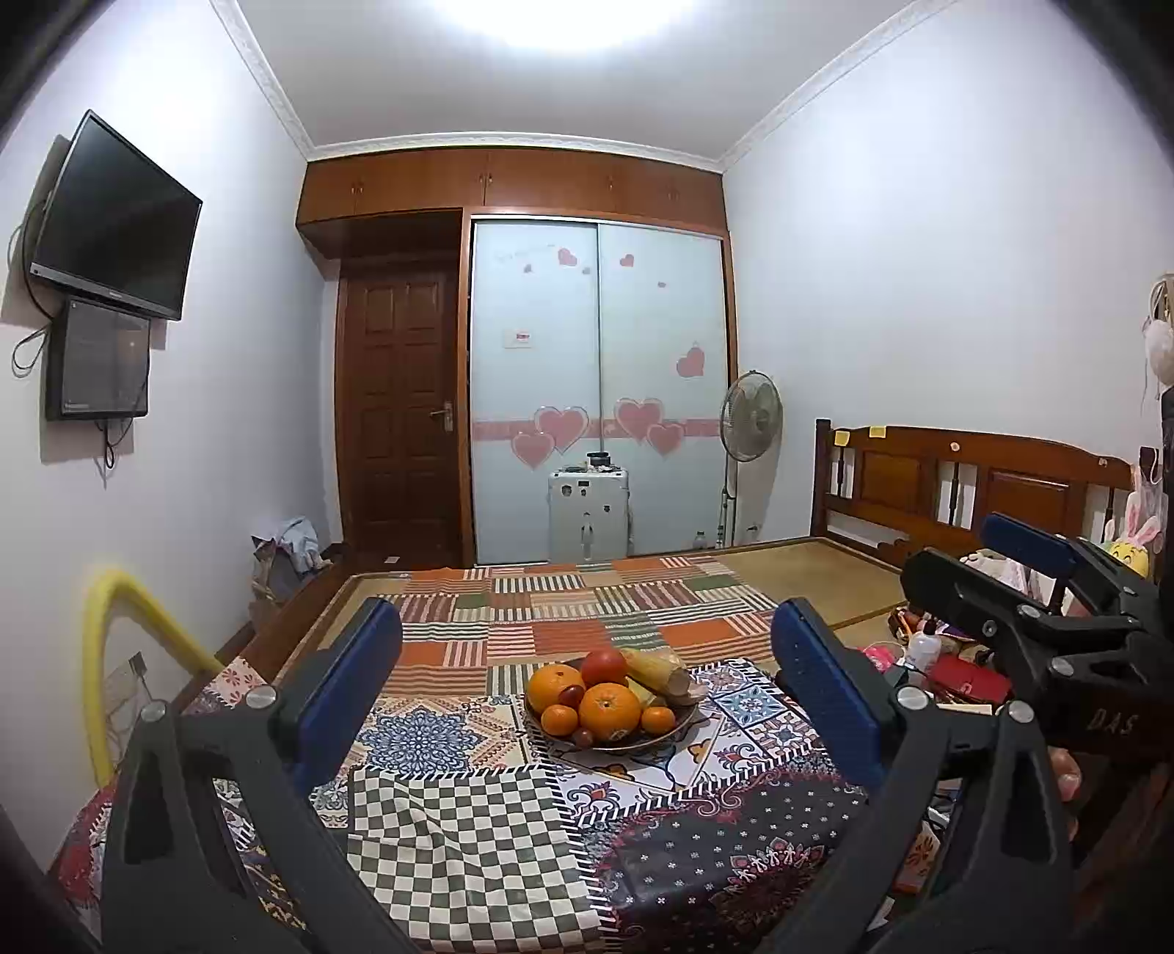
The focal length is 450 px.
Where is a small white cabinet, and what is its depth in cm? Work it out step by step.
Position in the image: (588, 514)
Edge pixels: (549, 515), (628, 515)
Apparent span = 628 - 549 = 79 px
True span ≈ 35.9 cm
Distance = focal length * true span / apparent span = 450 * 35.9 / 79 = 204.5 cm
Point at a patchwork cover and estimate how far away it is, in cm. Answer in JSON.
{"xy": [588, 602], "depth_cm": 124.6}
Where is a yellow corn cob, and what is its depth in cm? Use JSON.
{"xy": [654, 670], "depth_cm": 44.9}
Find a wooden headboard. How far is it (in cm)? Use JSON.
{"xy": [954, 485], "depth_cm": 111.5}
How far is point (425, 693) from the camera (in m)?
0.775
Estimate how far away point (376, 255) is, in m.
2.577
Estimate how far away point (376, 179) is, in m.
1.954
